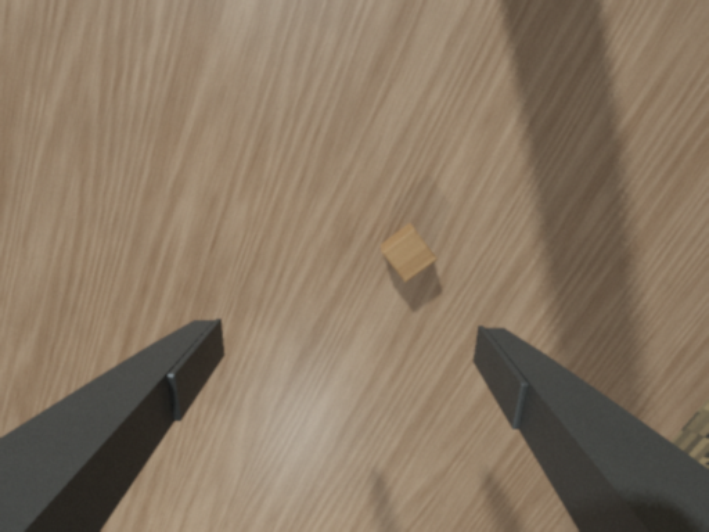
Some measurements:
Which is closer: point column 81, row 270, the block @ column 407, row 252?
the block @ column 407, row 252
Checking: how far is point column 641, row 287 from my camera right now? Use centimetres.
26.4 cm
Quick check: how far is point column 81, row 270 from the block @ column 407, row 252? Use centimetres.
25.8 cm
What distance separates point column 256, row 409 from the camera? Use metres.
0.307 m
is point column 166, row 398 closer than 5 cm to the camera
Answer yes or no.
no
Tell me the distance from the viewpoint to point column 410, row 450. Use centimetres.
31.3 cm
